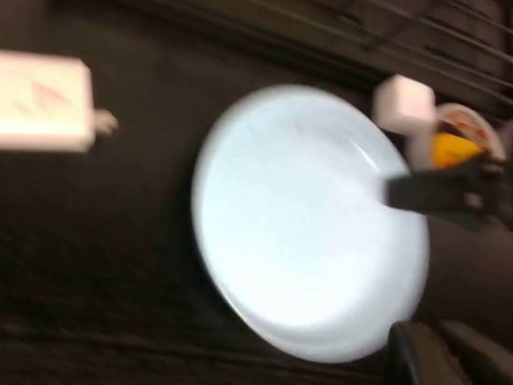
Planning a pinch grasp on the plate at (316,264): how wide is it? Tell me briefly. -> The true width of the plate at (316,264) is 19.8 centimeters.
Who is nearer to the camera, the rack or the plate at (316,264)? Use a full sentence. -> Comparing how far the rack and the plate at (316,264) are from the camera, the nearer is the plate.
